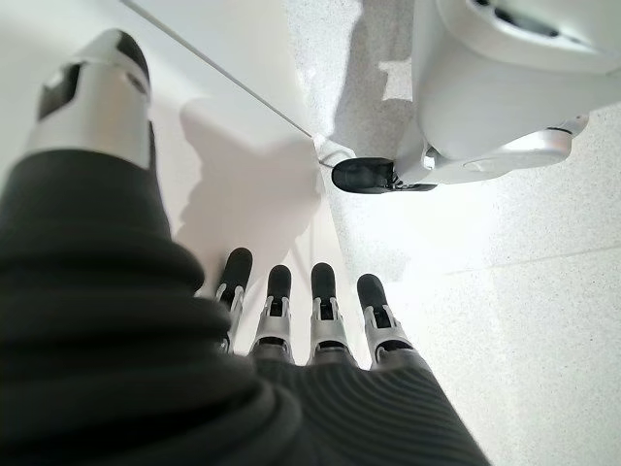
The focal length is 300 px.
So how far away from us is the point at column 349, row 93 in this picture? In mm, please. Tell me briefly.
The distance from the camera to the point at column 349, row 93 is 494 mm.
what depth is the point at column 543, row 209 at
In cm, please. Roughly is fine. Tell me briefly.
From the lens, the point at column 543, row 209 is about 53 cm away.
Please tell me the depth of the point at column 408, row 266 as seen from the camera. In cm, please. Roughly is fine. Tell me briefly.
The depth of the point at column 408, row 266 is 57 cm.
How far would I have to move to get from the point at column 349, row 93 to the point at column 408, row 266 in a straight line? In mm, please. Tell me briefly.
Straight-line distance, the point at column 349, row 93 to the point at column 408, row 266: 325 mm.
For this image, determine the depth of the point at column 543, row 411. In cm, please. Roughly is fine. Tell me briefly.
The camera is separated from the point at column 543, row 411 by 56 cm.
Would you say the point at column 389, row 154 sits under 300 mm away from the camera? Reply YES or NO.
NO
